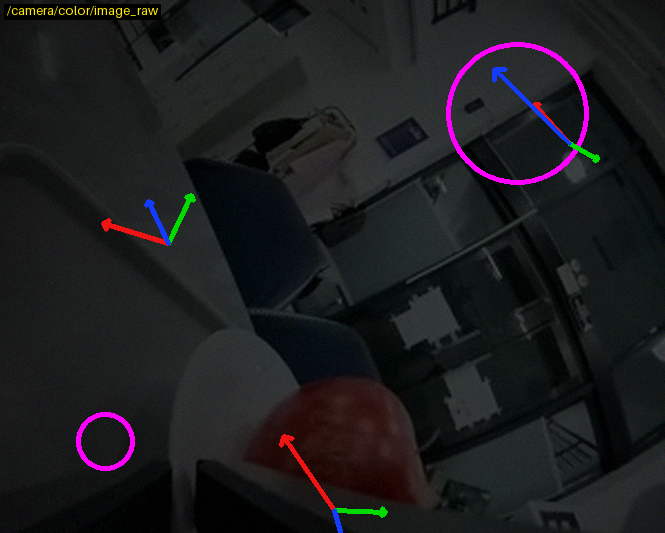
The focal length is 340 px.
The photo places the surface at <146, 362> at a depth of 0.16 metres.
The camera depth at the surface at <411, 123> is 3.51 metres.
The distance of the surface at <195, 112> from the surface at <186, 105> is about 0.18 metres.
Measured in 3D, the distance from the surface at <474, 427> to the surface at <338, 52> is 4.11 metres.
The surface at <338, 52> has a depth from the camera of 3.79 metres.
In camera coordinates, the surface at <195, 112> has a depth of 3.42 metres.
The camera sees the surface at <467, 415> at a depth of 3.23 metres.
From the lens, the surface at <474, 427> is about 3.20 metres away.
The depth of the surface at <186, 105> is 3.46 metres.
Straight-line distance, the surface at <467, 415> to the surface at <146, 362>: 3.64 metres.
